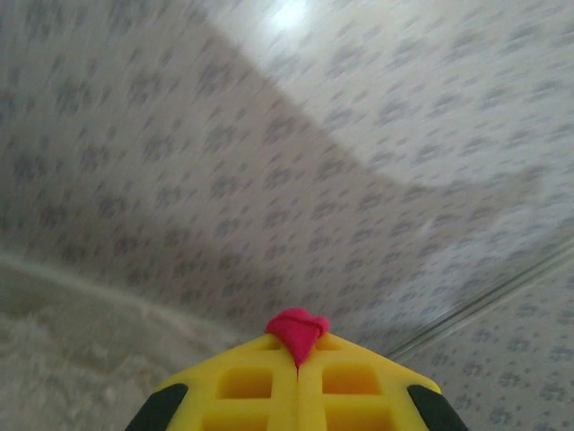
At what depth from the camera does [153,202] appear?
0.553 m

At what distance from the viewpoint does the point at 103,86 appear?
0.427 metres

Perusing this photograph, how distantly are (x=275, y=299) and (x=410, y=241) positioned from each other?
31.8 centimetres

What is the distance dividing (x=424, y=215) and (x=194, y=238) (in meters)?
0.446

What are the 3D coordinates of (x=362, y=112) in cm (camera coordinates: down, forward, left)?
(-15.3, 52.2, -10.6)

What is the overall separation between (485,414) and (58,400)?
2.952 feet

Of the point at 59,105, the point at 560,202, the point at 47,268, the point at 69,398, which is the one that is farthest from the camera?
the point at 560,202

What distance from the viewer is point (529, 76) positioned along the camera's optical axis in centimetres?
53.9

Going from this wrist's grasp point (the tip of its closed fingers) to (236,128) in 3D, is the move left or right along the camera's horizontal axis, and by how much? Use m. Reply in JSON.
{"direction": "left", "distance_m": 0.079}

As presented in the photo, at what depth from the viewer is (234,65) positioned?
1.451 ft

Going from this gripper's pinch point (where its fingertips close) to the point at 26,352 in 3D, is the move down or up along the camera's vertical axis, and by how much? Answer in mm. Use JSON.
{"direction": "down", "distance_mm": 153}

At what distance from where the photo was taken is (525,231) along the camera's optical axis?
0.804 metres

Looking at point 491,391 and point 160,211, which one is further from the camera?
point 491,391

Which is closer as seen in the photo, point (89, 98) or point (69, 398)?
point (89, 98)

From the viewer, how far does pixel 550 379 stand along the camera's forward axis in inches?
31.05

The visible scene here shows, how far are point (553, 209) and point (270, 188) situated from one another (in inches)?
25.44

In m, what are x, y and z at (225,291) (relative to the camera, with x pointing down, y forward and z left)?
(0.156, 0.730, 0.137)

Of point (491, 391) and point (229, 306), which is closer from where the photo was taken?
point (229, 306)

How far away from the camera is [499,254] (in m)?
0.845

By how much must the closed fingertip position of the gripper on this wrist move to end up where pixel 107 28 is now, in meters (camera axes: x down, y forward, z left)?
(-0.245, 0.296, 0.207)

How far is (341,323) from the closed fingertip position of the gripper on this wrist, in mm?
862

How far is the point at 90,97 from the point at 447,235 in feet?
2.291

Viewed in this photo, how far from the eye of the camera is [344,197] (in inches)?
24.66

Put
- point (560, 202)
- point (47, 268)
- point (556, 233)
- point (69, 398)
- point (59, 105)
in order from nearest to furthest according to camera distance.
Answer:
point (59, 105) < point (69, 398) < point (47, 268) < point (560, 202) < point (556, 233)

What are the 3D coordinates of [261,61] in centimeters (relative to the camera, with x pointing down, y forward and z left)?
(-19.6, 44.6, 3.8)

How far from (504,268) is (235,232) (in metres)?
0.702

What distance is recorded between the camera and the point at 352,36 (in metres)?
0.448
